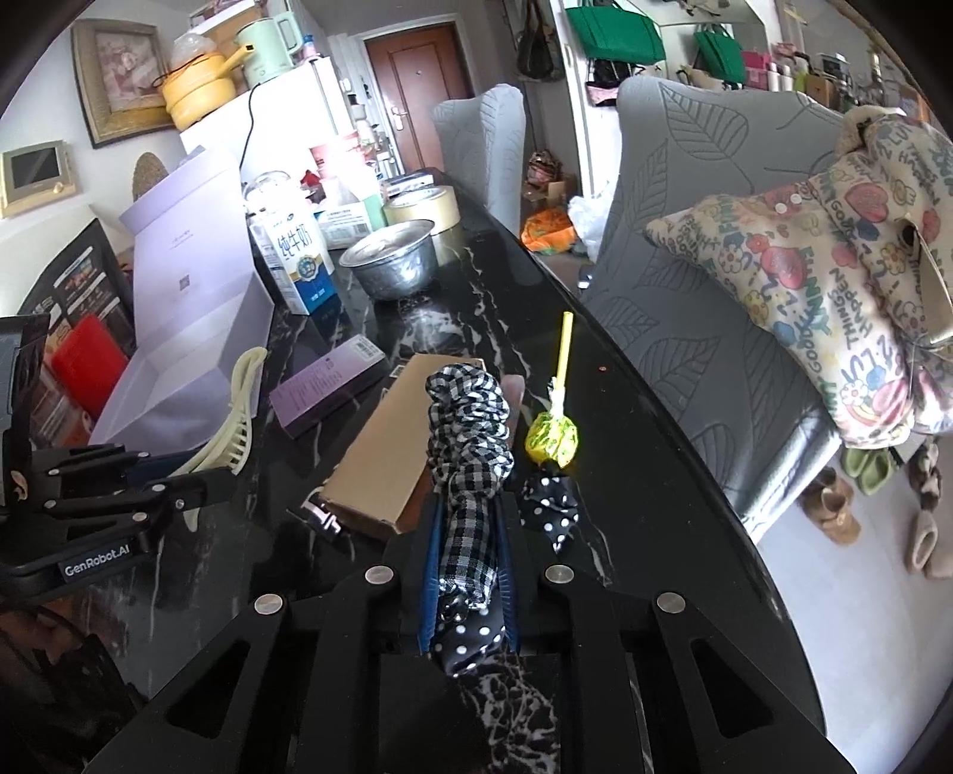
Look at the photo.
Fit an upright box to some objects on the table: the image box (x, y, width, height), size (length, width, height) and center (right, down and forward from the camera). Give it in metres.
- yellow wrapped lollipop: [525, 311, 53, 156]; [0.049, 0.023, 0.045]; [0.044, 0.016, 0.176] m

